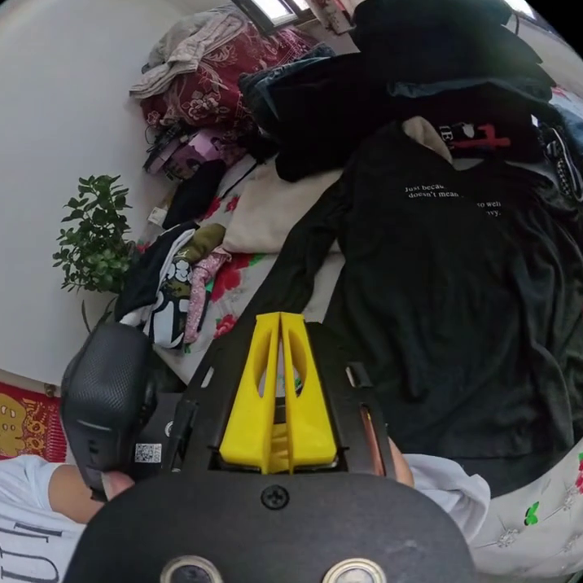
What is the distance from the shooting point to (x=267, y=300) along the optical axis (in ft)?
1.562

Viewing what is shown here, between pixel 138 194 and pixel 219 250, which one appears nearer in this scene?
pixel 219 250

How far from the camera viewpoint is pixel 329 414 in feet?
0.216

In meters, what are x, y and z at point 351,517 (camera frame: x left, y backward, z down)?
(-0.015, -0.034, 0.049)

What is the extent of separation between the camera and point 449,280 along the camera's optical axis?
0.319m

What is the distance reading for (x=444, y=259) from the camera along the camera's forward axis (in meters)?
0.328

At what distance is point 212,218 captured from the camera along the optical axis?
78.5cm

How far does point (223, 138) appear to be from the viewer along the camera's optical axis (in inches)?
34.76

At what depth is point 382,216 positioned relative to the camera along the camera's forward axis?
1.245ft

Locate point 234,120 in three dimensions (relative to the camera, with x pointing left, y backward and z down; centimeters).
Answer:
(21.8, -82.0, -74.5)

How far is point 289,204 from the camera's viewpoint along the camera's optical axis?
1.765 ft

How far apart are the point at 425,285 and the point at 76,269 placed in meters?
1.066

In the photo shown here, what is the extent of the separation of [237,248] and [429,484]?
612 mm

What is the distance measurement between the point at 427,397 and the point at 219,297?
0.509m

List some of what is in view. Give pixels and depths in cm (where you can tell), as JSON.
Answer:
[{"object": "leafy potted plant", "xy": [93, 233], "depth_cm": 64.5}, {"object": "white wall", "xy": [5, 109]}]

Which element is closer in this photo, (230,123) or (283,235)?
(283,235)

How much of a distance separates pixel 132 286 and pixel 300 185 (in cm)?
50.2

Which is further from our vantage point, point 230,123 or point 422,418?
point 230,123
